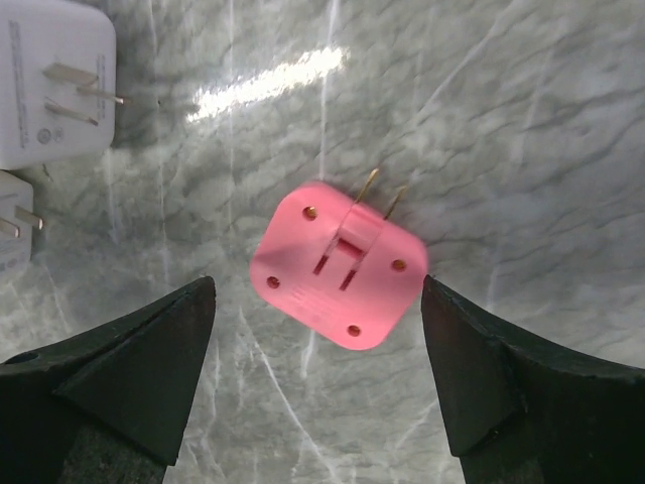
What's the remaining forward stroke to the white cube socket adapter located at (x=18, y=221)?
54 mm.
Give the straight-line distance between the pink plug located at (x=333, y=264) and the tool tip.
15 mm.
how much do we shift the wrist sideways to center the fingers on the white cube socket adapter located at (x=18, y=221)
155 mm left.
